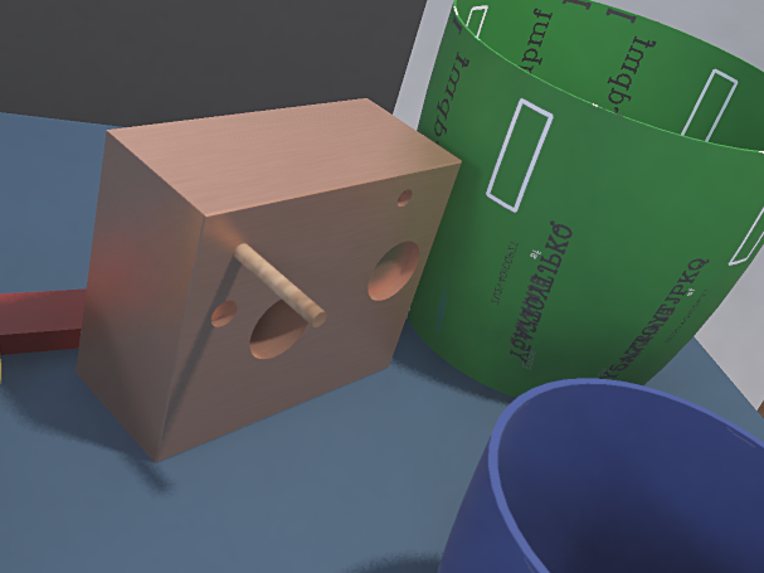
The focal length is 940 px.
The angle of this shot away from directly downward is 58 deg.
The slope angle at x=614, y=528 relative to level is 84 deg.
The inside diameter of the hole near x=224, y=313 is 0.4 in.
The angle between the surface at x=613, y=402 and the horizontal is 90 deg.
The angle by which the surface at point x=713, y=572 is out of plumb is 4 deg.
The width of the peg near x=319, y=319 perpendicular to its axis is 0.2 in.
